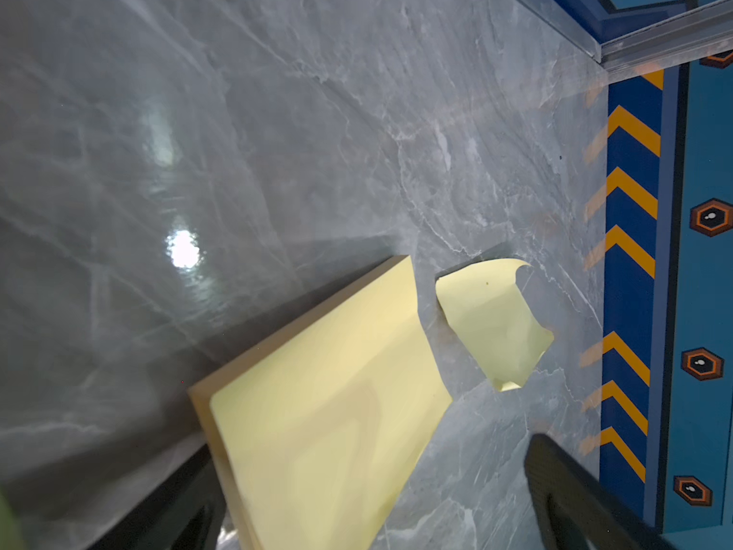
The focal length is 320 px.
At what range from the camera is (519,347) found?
8.10 inches

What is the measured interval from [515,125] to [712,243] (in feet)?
1.33

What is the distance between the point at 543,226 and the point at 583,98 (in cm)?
16.6

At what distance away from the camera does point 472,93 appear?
0.635 ft

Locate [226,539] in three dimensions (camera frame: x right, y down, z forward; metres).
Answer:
(-0.047, 0.084, 0.114)

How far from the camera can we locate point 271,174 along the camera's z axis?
11.5cm

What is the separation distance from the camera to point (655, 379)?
49.2 cm

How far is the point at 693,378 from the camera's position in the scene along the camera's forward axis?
456 mm

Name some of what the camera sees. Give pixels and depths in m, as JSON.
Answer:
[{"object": "loose yellow page", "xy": [494, 321], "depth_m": 0.210}]

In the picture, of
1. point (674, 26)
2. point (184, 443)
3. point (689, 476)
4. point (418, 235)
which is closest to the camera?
point (184, 443)

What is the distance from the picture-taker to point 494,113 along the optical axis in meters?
0.21

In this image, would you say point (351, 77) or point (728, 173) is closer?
point (351, 77)

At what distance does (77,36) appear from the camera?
3.17 inches

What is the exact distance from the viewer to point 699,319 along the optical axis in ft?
1.44

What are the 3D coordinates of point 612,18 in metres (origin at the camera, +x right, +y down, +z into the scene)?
(0.292, -0.284, 0.362)

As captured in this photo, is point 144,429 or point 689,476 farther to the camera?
point 689,476

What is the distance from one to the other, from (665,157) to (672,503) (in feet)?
1.69

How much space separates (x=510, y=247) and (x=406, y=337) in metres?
0.14
